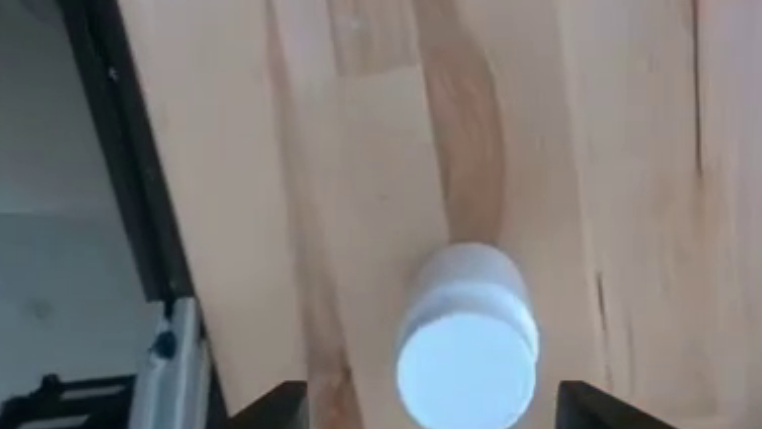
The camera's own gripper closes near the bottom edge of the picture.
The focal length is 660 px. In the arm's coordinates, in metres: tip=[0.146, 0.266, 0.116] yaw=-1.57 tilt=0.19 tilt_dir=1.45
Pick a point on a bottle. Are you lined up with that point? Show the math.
Bottle: at (467, 340)
Spot straight below the gripper: (470, 301)
Error right in the picture ≈ 0.000 m
Error up in the picture ≈ -0.008 m
Picture right, in the arm's axes = (cos(yaw), sin(yaw)) = (cos(-1.57), sin(-1.57)) = (0.001, -1.000)
Picture up, in the arm's axes = (-sin(yaw), cos(yaw)) = (1.000, 0.001)
Move = error right · picture right + error up · picture up = 0.000 · (0.001, -1.000) + (-0.008) · (1.000, 0.001) = (-0.008, 0.000) m
New position = tip + move = (0.146, 0.266) + (-0.008, 0.000) = (0.138, 0.266) m
Length of the move = √((-0.008)² + 0.000²) = 0.008 m
Lined up (within 0.02 m)? 0.008 < 0.02, so yes
